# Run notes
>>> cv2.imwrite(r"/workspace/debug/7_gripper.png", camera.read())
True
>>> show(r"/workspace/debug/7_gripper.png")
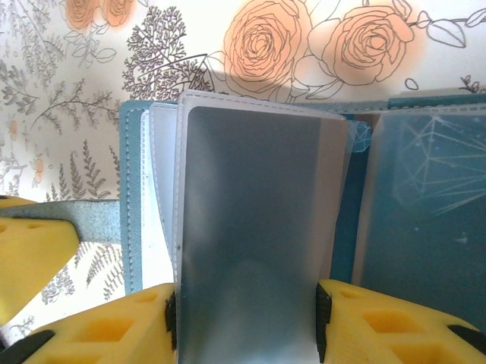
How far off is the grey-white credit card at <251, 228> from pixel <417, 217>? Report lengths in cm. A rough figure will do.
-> 5 centimetres
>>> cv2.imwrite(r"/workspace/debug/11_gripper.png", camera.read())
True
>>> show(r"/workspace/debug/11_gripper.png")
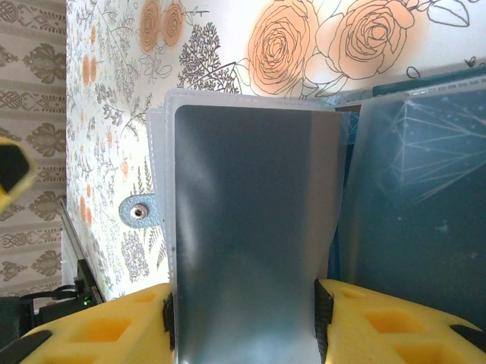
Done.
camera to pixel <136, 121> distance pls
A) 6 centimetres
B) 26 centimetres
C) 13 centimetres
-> B)
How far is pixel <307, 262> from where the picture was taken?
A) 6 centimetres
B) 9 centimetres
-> B)
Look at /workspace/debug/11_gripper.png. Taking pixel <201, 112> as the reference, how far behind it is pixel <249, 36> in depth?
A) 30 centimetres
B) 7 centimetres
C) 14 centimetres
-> B)
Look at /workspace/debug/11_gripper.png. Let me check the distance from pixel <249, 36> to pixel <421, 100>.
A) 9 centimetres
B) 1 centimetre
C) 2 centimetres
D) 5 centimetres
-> A)
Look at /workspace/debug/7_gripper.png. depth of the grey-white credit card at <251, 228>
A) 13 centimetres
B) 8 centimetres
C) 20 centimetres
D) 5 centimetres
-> B)
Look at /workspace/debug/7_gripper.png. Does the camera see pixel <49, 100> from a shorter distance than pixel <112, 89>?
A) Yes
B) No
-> B)
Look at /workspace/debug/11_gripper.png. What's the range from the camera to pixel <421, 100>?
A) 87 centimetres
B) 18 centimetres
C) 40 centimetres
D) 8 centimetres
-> D)
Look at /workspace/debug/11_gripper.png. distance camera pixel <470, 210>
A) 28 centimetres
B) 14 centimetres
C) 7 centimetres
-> C)
